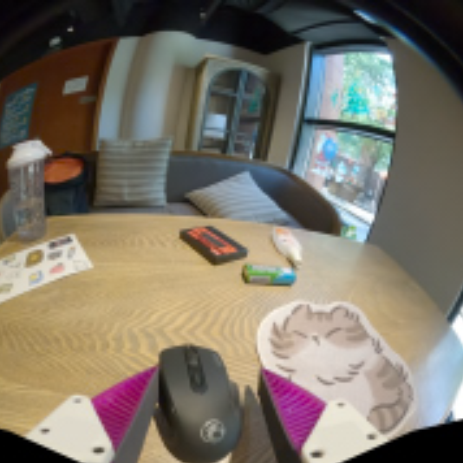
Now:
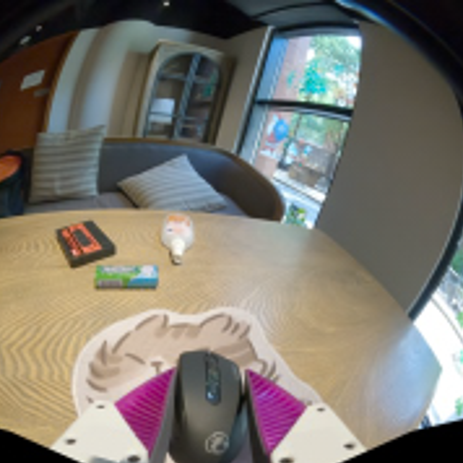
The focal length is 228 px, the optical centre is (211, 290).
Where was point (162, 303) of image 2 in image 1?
[300, 296]
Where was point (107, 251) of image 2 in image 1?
[241, 253]
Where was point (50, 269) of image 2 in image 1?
[191, 264]
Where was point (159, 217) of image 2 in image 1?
[264, 229]
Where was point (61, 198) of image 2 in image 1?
[129, 205]
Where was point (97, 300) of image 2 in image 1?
[251, 292]
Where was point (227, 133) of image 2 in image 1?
[278, 150]
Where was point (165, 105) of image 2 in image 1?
[217, 120]
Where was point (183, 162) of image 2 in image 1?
[246, 178]
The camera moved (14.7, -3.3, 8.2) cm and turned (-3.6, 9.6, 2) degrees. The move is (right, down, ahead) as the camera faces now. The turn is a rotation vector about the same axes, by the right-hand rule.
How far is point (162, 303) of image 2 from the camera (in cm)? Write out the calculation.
In image 1: (300, 296)
Lens distortion: too large to triangulate
Estimated depth: about 28.6 cm
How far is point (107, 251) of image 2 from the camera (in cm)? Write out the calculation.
In image 1: (241, 253)
Lens distortion: too large to triangulate
Estimated depth: about 32.6 cm
